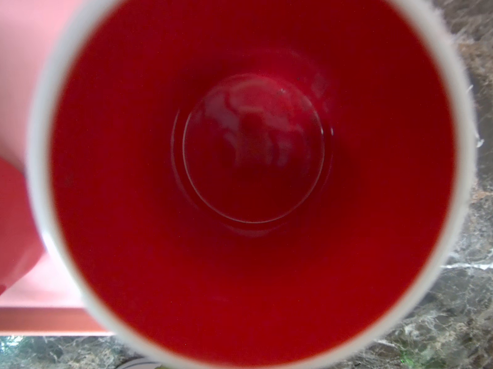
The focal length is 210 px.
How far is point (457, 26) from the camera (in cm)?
11.5
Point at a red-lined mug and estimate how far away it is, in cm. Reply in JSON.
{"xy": [250, 160], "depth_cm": 11.4}
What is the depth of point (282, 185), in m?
0.118
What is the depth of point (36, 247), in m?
0.113
